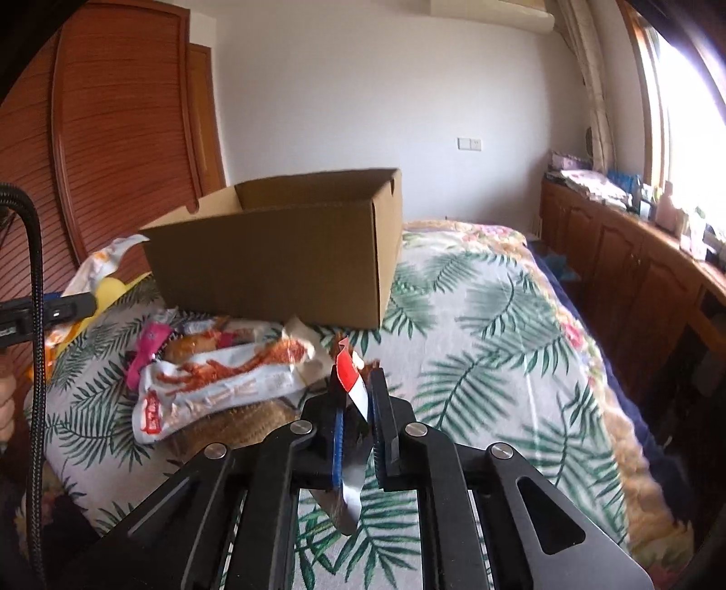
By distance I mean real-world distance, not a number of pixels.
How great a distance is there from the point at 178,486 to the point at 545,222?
7.306ft

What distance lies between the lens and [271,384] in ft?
0.622

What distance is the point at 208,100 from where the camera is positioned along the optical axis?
157.7 centimetres

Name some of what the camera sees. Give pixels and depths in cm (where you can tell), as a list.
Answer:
- palm-leaf cover (490, 345): 23.2 cm
- white shrimp-print bag (227, 381): 18.3 cm
- wooden wardrobe (114, 136)
- pink packet (148, 350): 21.0 cm
- brown noodle pack (236, 427): 15.8 cm
- box (282, 263): 24.6 cm

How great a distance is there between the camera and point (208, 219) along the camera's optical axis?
233mm

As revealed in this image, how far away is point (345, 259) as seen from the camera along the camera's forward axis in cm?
22.9

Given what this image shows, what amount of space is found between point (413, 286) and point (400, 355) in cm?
11.8

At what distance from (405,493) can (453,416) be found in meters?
0.066

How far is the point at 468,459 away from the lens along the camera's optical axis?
63mm

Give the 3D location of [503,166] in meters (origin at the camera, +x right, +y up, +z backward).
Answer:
(1.068, 0.969, -1.643)

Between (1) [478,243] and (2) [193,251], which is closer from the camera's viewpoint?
(2) [193,251]

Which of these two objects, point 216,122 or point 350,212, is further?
point 216,122

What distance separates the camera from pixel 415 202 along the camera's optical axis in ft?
6.383

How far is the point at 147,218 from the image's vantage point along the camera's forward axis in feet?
2.789

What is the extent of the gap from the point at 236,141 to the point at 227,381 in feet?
7.675

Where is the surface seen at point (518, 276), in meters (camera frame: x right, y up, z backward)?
(0.219, 0.033, -0.331)

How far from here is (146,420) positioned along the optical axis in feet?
0.515

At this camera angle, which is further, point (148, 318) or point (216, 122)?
point (216, 122)
